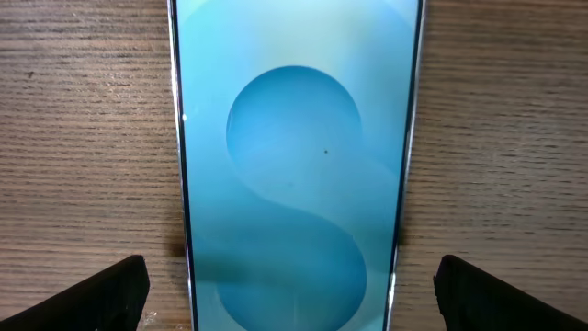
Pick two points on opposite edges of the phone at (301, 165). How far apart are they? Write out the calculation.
True size ≈ 7.4 cm
Edge pixels: (180, 165), (407, 165)
Apparent size = 407 − 180 = 227 px
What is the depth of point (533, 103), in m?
0.099
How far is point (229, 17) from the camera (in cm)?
8.4
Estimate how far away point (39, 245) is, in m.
0.107
